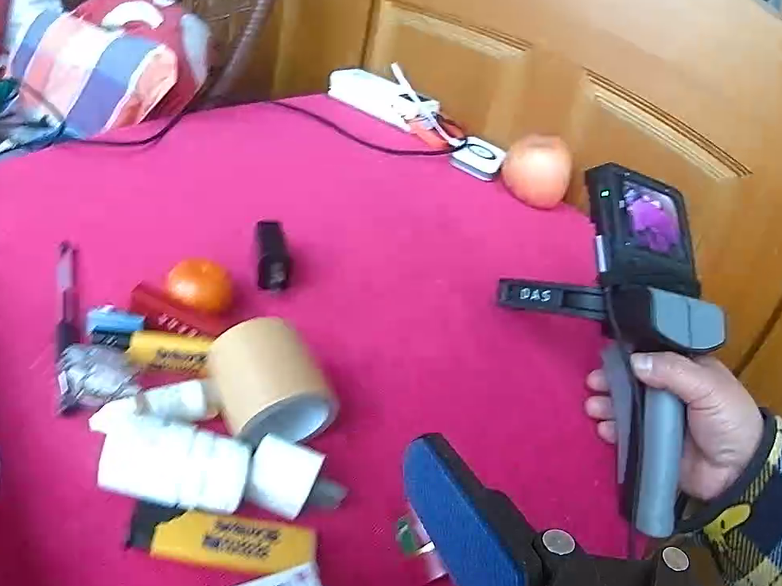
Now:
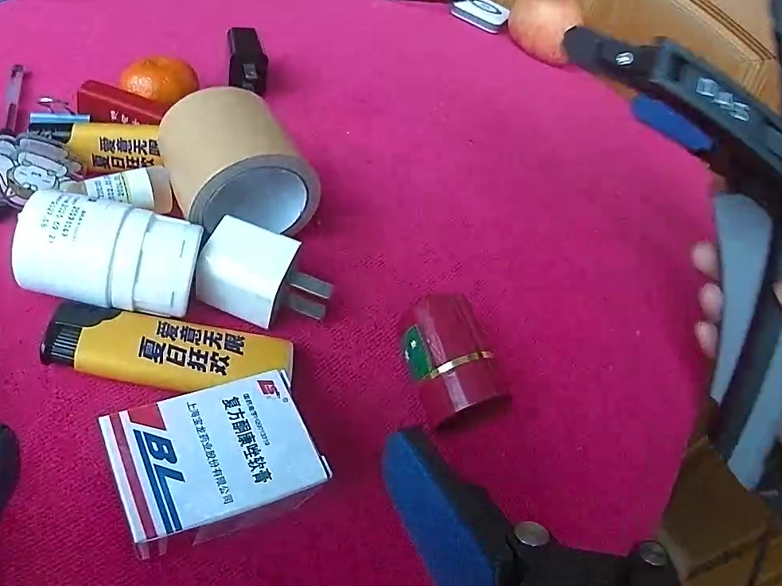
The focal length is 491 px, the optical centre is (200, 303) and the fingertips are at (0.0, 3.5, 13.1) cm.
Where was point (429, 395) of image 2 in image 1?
[414, 567]
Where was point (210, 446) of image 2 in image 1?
out of view
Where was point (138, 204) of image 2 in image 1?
[197, 422]
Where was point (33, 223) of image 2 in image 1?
[118, 445]
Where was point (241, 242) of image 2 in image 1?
[279, 461]
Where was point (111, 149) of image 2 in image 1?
[166, 356]
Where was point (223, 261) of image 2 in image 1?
[266, 476]
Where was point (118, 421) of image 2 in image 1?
out of view
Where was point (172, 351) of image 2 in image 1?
[226, 543]
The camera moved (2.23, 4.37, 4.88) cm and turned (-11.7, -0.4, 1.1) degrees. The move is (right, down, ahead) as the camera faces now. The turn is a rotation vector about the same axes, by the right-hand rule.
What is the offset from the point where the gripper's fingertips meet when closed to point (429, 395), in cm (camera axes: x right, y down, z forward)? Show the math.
Match in image 1: (414, 567)
Lens distortion: too large to triangulate
Depth by eye ≈ 14.2 cm
Right of the camera ≈ 7.3 cm
Down from the camera ≈ 2.9 cm
From the fingertips = (right, down, depth) - fingertips = (7.3, 2.9, 14.2) - (0.0, 3.5, 13.1) = (7.3, -0.6, 1.1) cm
Between the fingers? no
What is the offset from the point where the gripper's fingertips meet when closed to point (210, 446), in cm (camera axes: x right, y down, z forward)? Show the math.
Match in image 1: out of view, so can't triangulate
Depth by eye ≈ 11.8 cm
Right of the camera = (x - centre x) · depth / focal length = (210 - 200) · 11.8 / 491 = 0.2 cm
Down from the camera = (y - centre y) · depth / focal length = (446 - 303) · 11.8 / 491 = 3.4 cm
From the fingertips = (right, down, depth) - fingertips = (0.2, 3.4, 11.8) - (0.0, 3.5, 13.1) = (0.2, -0.1, -1.3) cm
Between the fingers? yes
